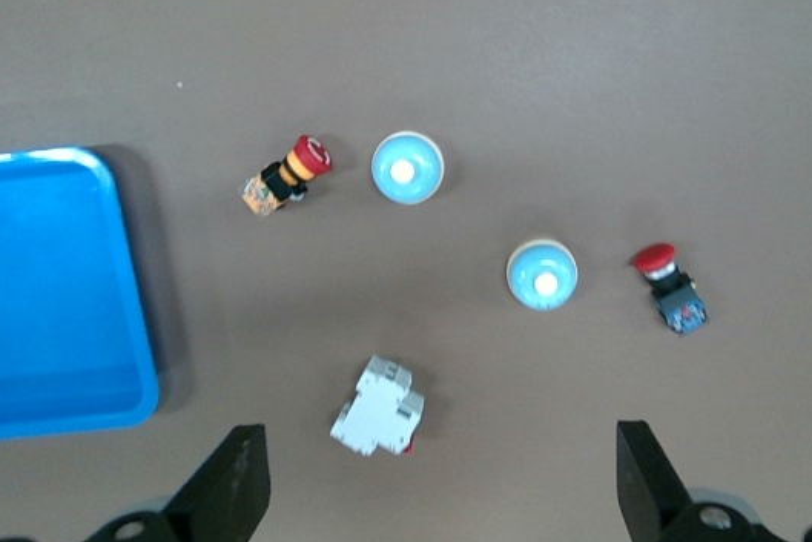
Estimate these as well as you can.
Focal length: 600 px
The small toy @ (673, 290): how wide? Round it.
4 cm
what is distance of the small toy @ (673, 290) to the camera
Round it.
53 cm
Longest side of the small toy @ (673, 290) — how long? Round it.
8 cm
